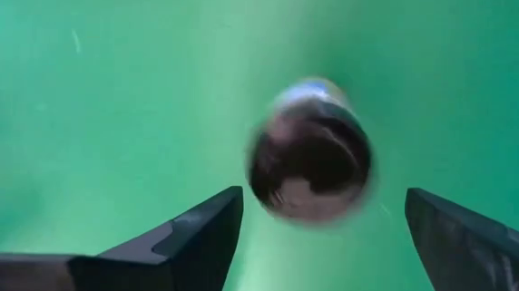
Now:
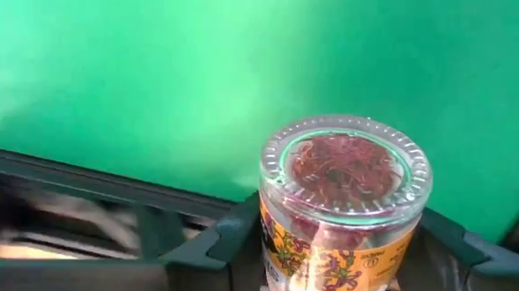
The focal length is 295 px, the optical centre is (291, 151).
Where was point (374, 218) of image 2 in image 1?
moved
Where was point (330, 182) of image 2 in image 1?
out of view
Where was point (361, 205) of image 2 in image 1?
moved
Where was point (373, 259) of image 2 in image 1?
moved
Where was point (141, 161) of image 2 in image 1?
out of view
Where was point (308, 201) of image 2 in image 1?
out of view
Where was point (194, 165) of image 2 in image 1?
out of view
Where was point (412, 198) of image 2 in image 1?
moved
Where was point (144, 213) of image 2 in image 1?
out of view
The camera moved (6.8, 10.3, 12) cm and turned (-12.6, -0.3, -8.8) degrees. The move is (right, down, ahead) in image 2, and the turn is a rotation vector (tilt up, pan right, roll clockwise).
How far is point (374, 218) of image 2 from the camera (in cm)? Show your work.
In image 1: it moved, so can't triangulate
Depth by eye ≈ 6.1 cm
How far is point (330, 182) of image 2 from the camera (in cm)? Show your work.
In image 1: out of view, so can't triangulate
Depth by eye ≈ 6.8 cm
